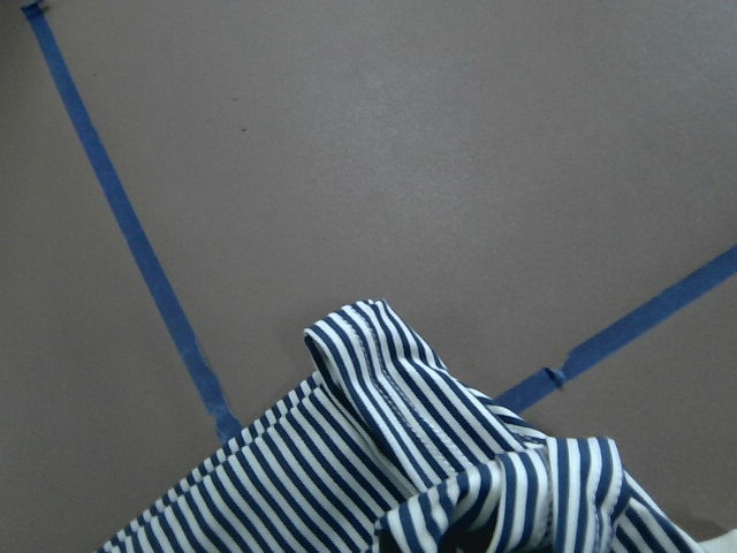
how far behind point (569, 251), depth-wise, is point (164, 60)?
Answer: ~6.7 cm.
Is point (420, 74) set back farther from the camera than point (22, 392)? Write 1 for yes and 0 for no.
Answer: 1
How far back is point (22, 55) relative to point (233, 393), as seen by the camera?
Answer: ~8.5 cm.
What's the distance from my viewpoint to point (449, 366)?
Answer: ~22.7 cm.
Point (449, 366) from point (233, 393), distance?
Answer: ~9.5 cm.
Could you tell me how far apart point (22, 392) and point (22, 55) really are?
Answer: ~20.6 cm.
